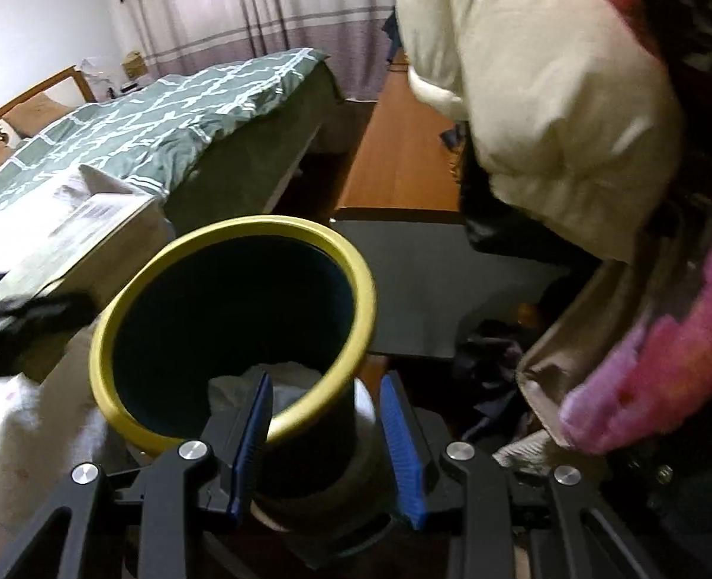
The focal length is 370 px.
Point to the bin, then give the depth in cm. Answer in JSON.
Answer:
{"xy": [234, 320], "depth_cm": 38.2}

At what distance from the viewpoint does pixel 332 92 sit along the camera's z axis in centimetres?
189.0

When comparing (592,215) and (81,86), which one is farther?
(81,86)

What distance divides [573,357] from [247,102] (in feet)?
4.091

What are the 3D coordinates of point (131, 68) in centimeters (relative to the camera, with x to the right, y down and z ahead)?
(-209.0, -213.6, 250.5)

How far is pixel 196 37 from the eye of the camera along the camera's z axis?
2.338 meters

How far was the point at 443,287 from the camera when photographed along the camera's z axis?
633 millimetres

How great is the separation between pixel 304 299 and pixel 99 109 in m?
2.690

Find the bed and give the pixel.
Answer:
(163, 131)

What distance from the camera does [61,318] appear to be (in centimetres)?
12.4

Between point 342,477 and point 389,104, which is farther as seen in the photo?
point 389,104

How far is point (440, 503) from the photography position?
63 mm

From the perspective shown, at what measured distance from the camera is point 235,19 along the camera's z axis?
2225 mm

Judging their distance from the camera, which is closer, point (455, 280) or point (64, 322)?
point (64, 322)

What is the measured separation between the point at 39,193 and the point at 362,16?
8.671 ft

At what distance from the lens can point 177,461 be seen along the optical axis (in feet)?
0.222

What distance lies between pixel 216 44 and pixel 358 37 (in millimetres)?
1208

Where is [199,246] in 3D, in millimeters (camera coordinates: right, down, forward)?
(-154, -43, 334)

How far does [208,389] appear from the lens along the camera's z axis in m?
0.397
